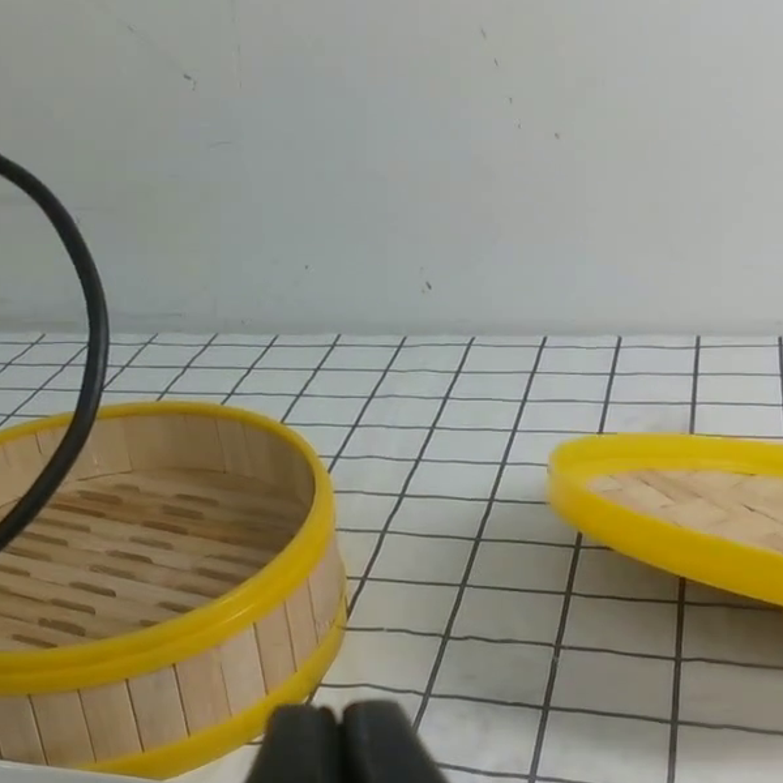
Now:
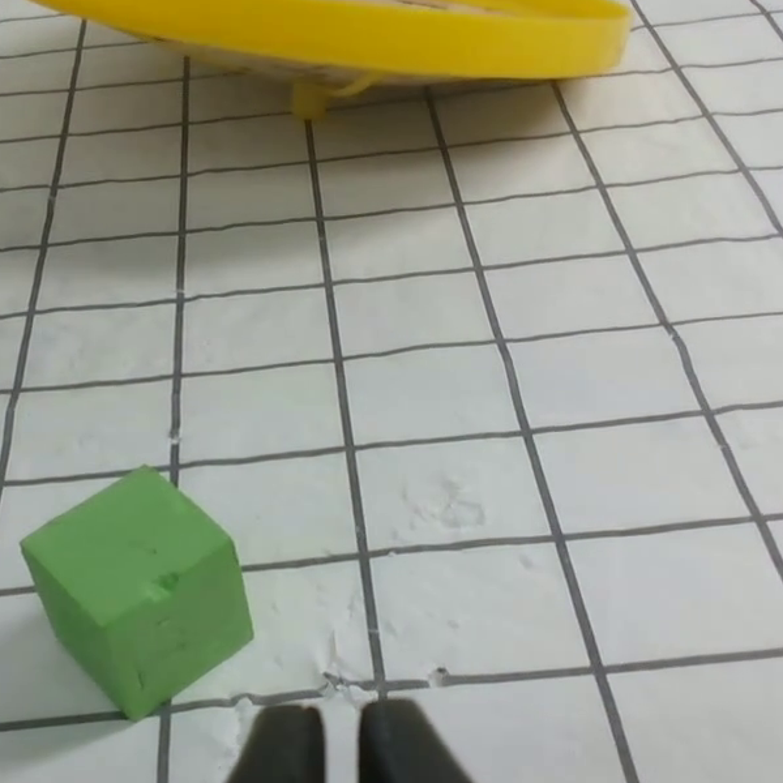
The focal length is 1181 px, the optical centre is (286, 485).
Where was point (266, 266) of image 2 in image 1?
[756, 780]
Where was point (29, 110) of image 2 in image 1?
[538, 561]
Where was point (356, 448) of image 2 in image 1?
out of view
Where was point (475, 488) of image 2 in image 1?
out of view
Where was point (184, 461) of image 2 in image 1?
out of view
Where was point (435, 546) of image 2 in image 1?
out of view
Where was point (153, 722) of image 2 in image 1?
out of view
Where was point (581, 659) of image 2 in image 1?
out of view
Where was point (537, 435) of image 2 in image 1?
out of view
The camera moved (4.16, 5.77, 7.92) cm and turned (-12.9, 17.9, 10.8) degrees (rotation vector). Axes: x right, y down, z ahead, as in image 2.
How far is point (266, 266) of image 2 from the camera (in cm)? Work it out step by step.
Match in image 1: (756, 780)
Lens distortion: small
With the camera's turn undone = (756, 780) rotated by (12.9, -17.9, -10.8) degrees = (377, 446)
Parallax in y = 446 − 266 = 180 px
Pixels from centre = 446 − 485 = -39 px
Depth = (focal length × move down − pixels from centre × move ahead) ÷ parallax = (1181 × 5.77 − (-39) × 7.92) ÷ 180 = (6814.37 − (-308.88)) ÷ 180 = 7123.25 ÷ 180 = 39.6 cm
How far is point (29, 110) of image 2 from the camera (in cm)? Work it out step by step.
Match in image 1: (538, 561)
Lens distortion: small
With the camera's turn undone = (538, 561) rotated by (12.9, -17.9, -10.8) degrees = (151, 280)
Parallax in y = 280 − 110 = 170 px
Pixels from centre = 280 − 485 = -205 px
Depth = (focal length × move down − pixels from centre × move ahead) ÷ parallax = (1181 × 5.77 − (-205) × 7.92) ÷ 170 = (6814.37 − (-1623.6)) ÷ 170 = 8437.97 ÷ 170 = 49.6 cm
